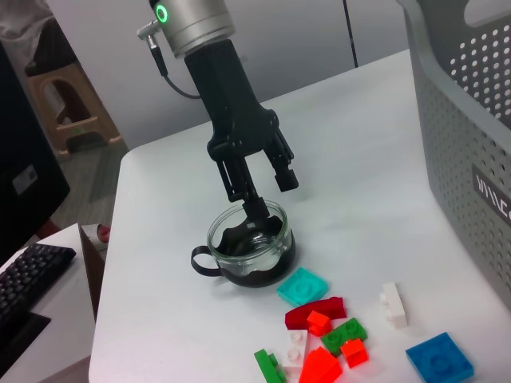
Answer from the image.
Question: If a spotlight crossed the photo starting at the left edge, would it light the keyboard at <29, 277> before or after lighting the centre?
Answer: before

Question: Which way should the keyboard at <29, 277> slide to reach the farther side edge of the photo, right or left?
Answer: right

